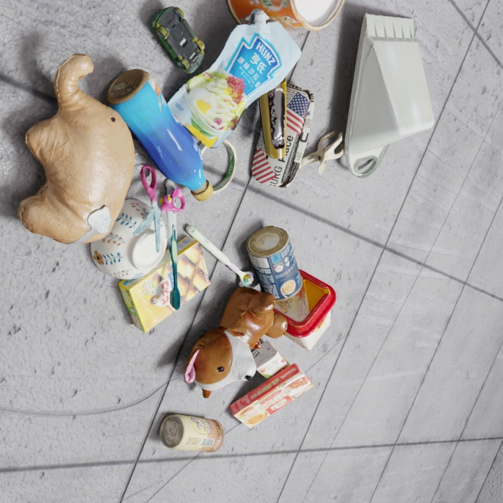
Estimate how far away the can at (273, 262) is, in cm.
110.2
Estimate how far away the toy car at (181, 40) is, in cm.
83.5
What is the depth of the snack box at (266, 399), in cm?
122.5
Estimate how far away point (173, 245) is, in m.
0.926
